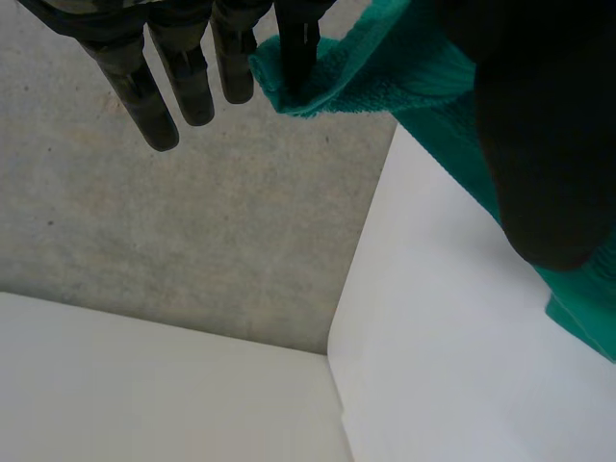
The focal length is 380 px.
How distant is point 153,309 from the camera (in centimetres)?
61.9

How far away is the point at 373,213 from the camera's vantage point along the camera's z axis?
0.593m

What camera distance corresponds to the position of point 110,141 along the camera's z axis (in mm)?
545

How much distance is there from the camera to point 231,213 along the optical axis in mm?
596

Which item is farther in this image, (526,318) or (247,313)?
(247,313)

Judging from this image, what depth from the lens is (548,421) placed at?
214 millimetres

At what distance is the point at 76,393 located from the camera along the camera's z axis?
0.430 m

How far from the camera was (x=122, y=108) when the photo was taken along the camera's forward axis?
0.534m

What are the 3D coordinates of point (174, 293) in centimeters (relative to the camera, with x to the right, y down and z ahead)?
(-22.0, 9.6, 61.8)

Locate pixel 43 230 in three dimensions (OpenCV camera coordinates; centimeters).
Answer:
(-40.0, -0.6, 56.5)

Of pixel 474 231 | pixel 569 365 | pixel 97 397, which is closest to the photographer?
pixel 569 365

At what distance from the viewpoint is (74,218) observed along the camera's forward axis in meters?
0.567

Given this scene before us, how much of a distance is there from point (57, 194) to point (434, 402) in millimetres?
571

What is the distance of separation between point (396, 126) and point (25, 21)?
20.87 inches

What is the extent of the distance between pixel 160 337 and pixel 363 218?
37.0cm

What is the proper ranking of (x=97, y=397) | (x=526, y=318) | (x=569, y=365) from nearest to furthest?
1. (x=569, y=365)
2. (x=526, y=318)
3. (x=97, y=397)

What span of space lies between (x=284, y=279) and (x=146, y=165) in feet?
0.916

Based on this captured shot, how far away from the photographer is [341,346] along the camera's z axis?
1.917 feet

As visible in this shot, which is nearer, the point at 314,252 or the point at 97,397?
the point at 97,397

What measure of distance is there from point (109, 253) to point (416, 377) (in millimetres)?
485

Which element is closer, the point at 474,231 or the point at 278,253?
the point at 474,231

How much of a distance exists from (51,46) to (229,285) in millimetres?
419

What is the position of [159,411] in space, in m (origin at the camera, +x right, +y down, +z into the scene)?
(-0.174, 0.206, 0.436)
